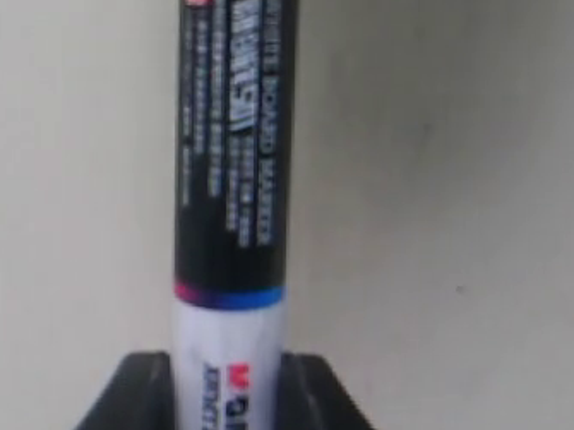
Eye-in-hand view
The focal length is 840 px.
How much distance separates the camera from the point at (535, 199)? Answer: Approx. 14.0 centimeters.
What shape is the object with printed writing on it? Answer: It is a long, straight cylinder.
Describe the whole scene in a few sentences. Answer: A whiteboard marker with a black section and a white section runs from the top of the photo to the bottom, left of centre. Dark gripper fingers show on either side of it at the bottom edge. Behind it is a plain, pale surface with a few small dark specks, and the picture is rather blurry.
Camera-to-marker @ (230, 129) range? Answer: Approx. 9.5 centimeters.
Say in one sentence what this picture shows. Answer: It shows a close, blurry view of a black and white whiteboard marker between dark gripper fingers, against a pale surface.
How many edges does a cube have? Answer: Twelve edges
